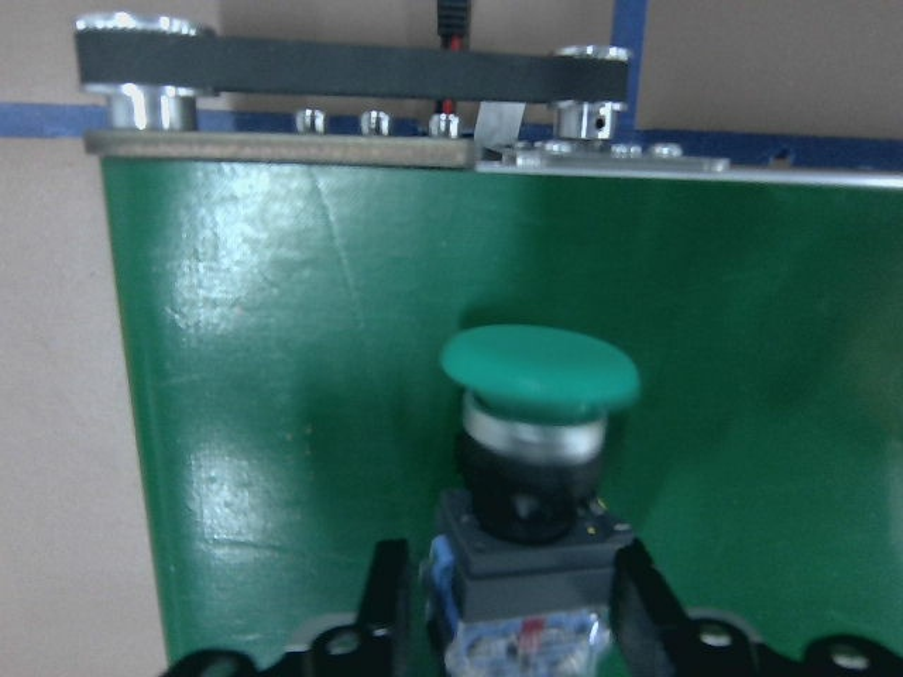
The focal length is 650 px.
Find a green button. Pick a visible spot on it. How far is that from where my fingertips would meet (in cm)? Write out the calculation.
Where the fingertips would meet: at (506, 575), depth ≈ 16.0 cm
Green button: at (534, 374), depth ≈ 13.6 cm
Forward = object depth − fingertip depth = 13.6 − 16.0 = -2.4 cm
Right of the fingertips ≈ 0.4 cm
Down from the fingertips ≈ -5.0 cm
Straight-line distance = √(forward² + right² + down²) = √((-2.4)² + 0.4² + (-5.0)²) = 5.6 cm
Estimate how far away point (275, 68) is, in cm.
13.3
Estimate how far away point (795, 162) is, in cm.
20.9
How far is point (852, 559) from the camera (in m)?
0.172
